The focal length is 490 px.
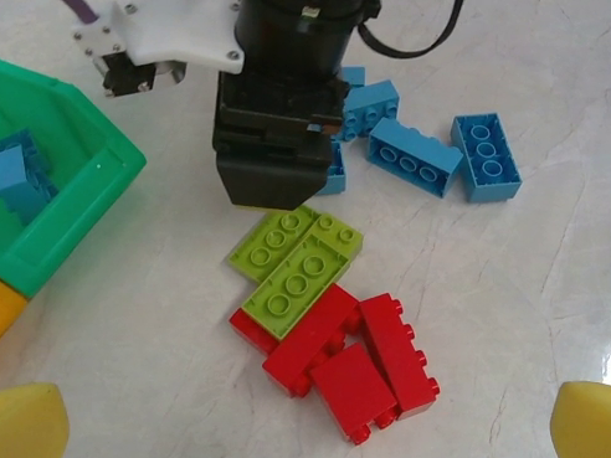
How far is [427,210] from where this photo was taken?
1.129 ft

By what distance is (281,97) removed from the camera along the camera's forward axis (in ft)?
0.770

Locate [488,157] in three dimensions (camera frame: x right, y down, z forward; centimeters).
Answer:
(12.7, -5.0, 33.7)

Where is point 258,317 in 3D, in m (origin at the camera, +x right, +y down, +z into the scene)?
(-0.027, 0.051, 0.283)

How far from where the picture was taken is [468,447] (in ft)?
0.876

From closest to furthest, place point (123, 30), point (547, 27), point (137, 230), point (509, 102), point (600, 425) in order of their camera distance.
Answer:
point (600, 425) → point (123, 30) → point (137, 230) → point (509, 102) → point (547, 27)

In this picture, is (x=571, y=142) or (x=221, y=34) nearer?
(x=221, y=34)

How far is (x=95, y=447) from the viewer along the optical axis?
27.8 cm

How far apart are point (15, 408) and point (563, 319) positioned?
0.303 metres

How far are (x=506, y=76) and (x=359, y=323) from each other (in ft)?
0.847

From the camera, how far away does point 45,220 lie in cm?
30.3

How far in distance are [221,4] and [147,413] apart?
0.231 meters

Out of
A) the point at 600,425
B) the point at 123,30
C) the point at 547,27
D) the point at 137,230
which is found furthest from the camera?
the point at 547,27

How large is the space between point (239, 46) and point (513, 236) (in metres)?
0.219

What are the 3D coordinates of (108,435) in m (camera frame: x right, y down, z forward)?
(-0.114, 0.119, 0.281)

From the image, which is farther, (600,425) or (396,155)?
(396,155)

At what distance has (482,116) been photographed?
354 mm

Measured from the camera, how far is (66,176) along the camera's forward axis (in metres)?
0.376

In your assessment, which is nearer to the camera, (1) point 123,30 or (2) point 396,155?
(1) point 123,30

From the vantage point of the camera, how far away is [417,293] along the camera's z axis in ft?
1.029

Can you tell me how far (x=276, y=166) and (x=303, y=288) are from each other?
78mm

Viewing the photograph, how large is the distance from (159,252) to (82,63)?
22.3 cm

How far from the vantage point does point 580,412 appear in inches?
3.34
